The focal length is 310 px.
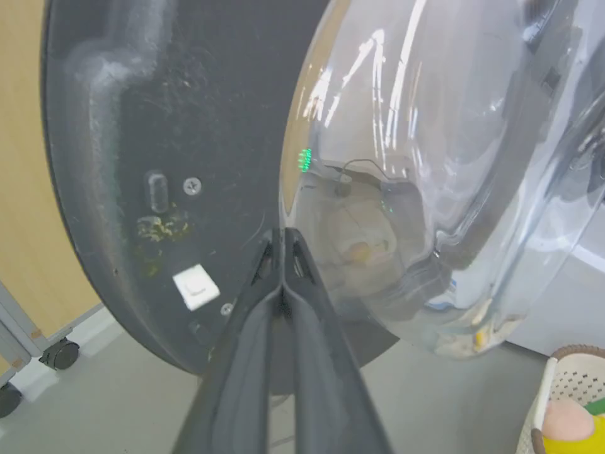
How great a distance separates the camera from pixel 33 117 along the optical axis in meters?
0.542

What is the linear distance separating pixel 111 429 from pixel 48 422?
0.169m

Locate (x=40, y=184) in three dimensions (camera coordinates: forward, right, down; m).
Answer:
(0.596, -0.548, -0.088)

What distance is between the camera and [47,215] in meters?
0.627

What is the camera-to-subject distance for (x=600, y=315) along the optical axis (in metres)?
0.474

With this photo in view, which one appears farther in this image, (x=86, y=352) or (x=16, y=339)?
(x=86, y=352)

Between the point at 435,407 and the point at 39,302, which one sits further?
the point at 39,302

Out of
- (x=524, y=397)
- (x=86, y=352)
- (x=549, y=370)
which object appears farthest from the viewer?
(x=86, y=352)

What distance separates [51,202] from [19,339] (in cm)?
33.9

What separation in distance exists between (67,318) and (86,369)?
0.138 meters

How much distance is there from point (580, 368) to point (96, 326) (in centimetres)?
107.1

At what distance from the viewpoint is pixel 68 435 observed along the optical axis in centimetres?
60.5

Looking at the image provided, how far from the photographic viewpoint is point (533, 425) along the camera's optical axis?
0.363 m

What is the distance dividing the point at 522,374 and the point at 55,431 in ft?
3.113

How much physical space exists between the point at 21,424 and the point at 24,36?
0.810 metres

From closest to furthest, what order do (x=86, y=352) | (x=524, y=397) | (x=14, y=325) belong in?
(x=524, y=397) → (x=14, y=325) → (x=86, y=352)

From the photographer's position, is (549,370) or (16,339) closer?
(549,370)

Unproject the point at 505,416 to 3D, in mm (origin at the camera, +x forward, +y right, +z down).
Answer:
(518, 339, 319)

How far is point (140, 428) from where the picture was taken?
603 millimetres

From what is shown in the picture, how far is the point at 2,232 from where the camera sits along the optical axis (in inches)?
22.47

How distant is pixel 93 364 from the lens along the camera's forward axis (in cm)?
75.6

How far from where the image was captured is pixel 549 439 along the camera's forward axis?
15.74 inches

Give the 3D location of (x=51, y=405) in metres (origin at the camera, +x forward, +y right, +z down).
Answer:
(0.666, -0.583, 0.418)
